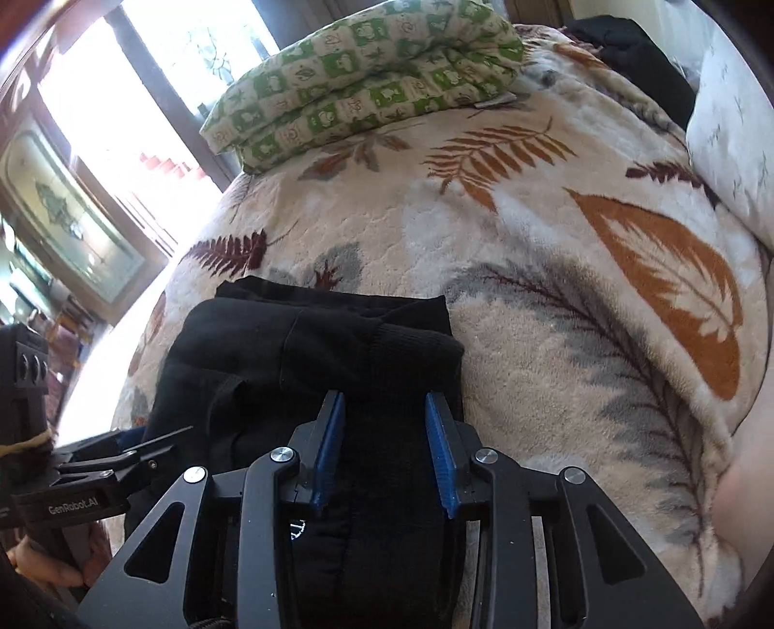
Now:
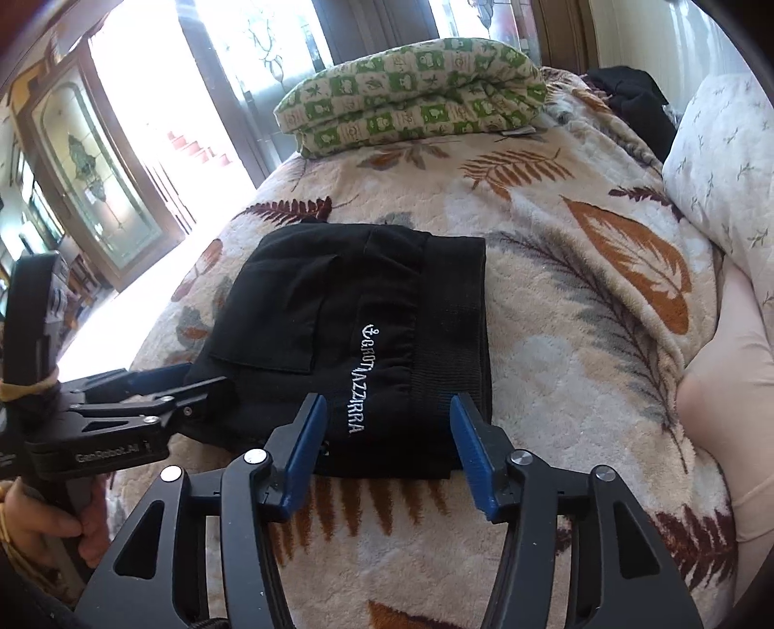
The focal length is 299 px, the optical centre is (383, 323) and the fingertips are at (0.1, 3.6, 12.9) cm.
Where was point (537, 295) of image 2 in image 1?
[543, 381]
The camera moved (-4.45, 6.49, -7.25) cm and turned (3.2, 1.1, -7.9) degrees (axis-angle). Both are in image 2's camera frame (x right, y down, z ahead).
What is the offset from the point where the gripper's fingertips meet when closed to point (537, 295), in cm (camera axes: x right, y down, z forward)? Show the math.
Match in image 1: (543, 381)
Lens distortion: too large to triangulate
Depth by eye ≈ 19.7 cm
Right of the camera ≈ 11.3 cm
Down from the camera ≈ -2.1 cm
From the fingertips = (right, down, depth) − fingertips = (11.3, -2.1, 19.7) − (0.1, 3.6, 12.9) = (11.2, -5.7, 6.8) cm
Between the fingers? no
